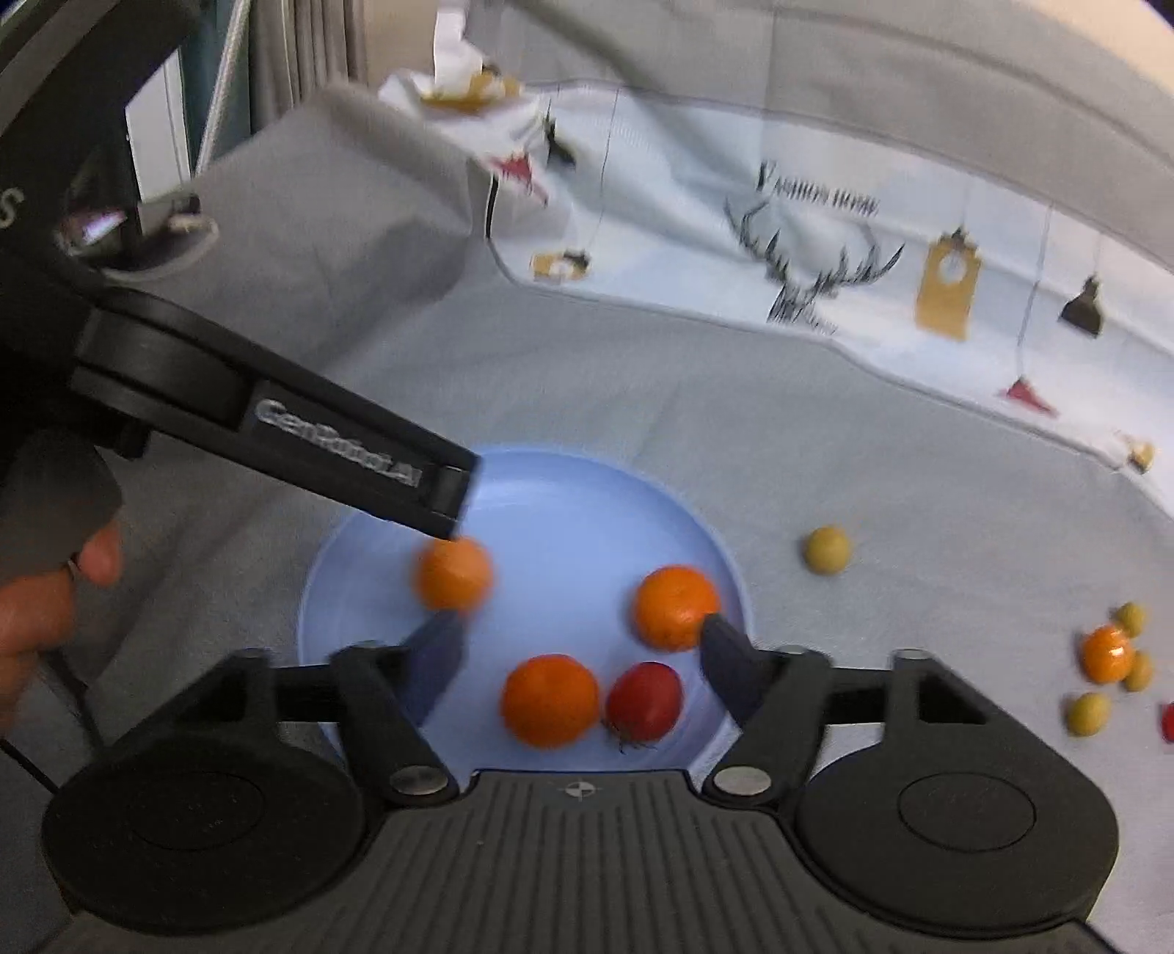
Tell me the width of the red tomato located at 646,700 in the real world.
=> Maybe 35 mm.
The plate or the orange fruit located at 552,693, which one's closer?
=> Looks like the orange fruit.
